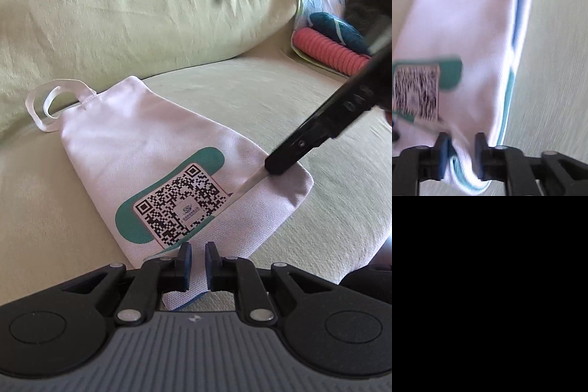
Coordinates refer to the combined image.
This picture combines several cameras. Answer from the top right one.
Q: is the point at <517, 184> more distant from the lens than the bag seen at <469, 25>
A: No
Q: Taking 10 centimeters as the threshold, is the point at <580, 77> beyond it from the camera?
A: Yes
